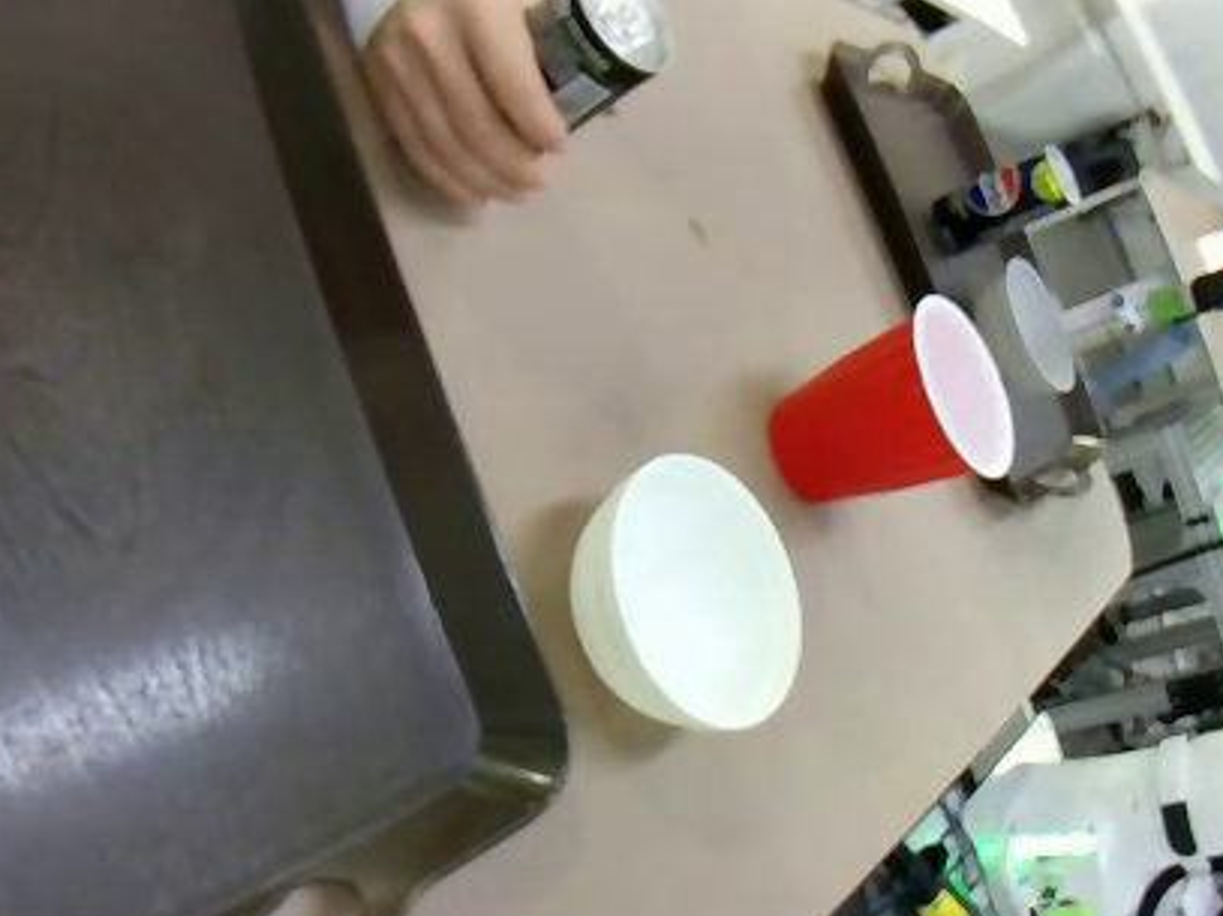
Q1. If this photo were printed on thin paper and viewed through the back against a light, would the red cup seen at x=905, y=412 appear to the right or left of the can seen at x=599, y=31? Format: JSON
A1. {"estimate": "left"}

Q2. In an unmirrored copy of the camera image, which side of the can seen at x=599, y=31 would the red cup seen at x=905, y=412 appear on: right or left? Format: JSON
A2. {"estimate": "right"}

